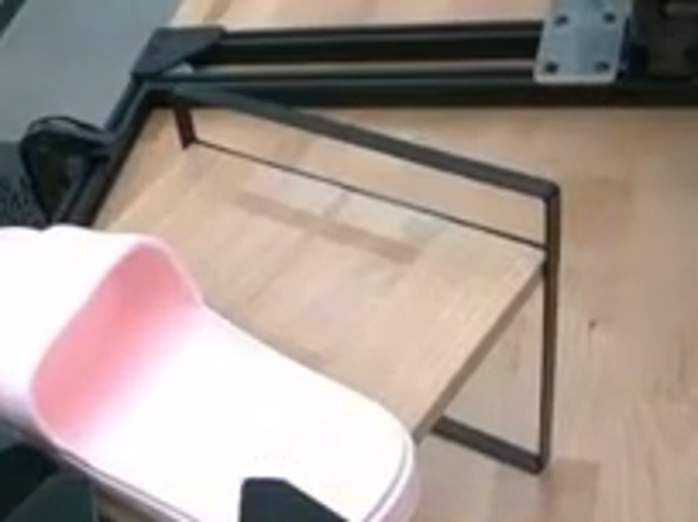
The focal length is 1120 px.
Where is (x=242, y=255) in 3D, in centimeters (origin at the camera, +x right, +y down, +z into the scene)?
(-5.6, -0.3, 57.4)

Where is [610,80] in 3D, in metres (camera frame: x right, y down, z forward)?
(0.159, -0.113, 0.781)

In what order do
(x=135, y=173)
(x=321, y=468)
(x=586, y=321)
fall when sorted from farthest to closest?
(x=135, y=173) > (x=586, y=321) > (x=321, y=468)

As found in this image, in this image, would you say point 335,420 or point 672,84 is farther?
point 672,84

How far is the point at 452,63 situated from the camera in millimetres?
841

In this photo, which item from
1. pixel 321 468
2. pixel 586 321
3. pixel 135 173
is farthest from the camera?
pixel 135 173

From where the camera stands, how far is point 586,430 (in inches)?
24.24

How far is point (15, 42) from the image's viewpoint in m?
2.576

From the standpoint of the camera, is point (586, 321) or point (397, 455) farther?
point (586, 321)

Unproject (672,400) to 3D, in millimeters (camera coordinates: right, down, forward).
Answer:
(160, 73, 625)

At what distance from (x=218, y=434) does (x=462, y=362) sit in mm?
129

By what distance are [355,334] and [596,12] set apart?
38.6cm

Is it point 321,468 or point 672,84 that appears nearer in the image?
point 321,468

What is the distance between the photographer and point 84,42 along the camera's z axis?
252.9 cm

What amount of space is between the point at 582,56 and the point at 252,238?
31.2 centimetres

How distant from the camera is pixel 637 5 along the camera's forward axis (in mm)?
743

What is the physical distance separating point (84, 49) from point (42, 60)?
0.098m

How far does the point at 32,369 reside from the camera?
42.1 cm

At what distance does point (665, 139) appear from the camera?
76.7 cm

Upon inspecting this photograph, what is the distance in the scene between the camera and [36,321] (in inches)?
17.25

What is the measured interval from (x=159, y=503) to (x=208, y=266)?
0.636 feet

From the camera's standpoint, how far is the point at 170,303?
1.527 ft

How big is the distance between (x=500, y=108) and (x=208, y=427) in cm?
44.9
